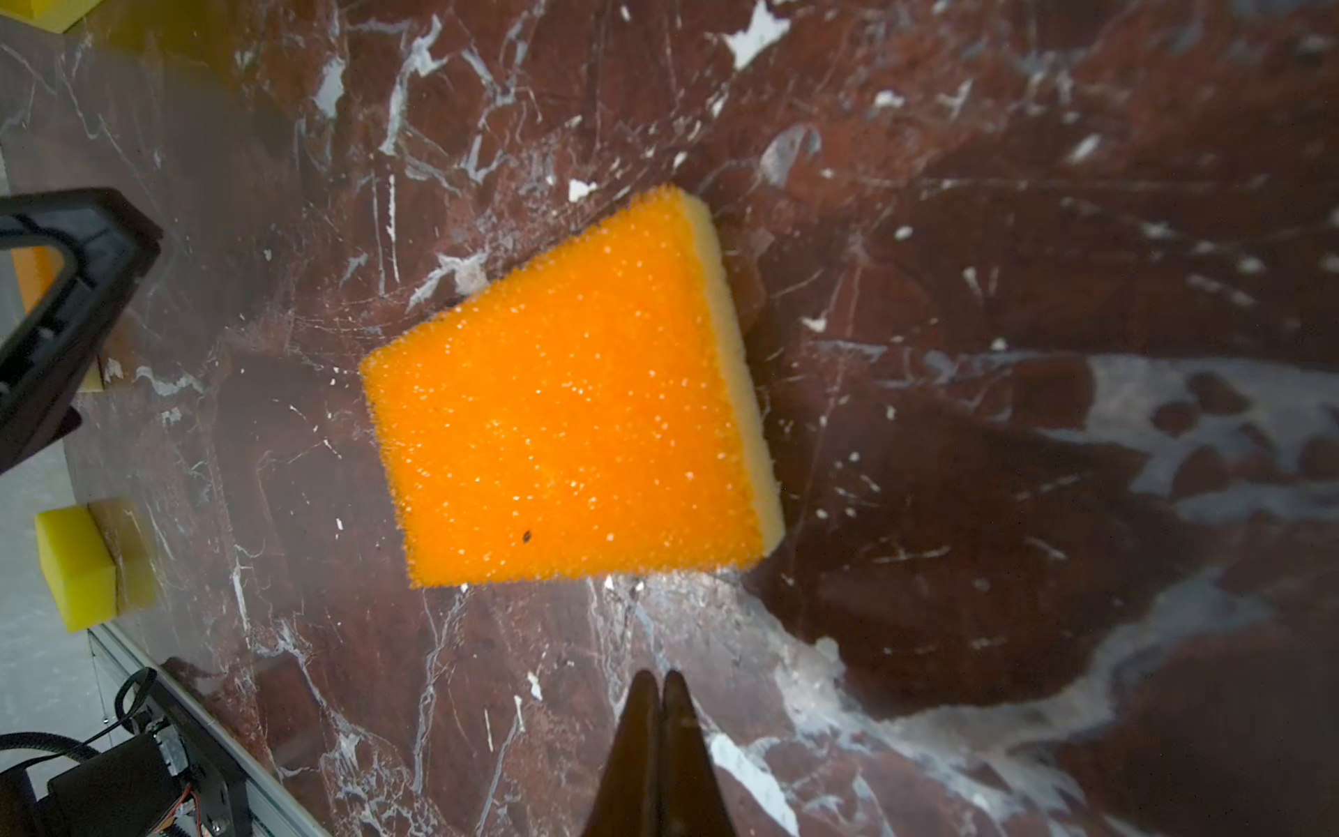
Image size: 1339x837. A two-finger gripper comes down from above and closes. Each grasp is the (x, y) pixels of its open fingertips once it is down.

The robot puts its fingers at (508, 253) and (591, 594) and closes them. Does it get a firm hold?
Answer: Yes

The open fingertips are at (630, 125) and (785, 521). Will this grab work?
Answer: No

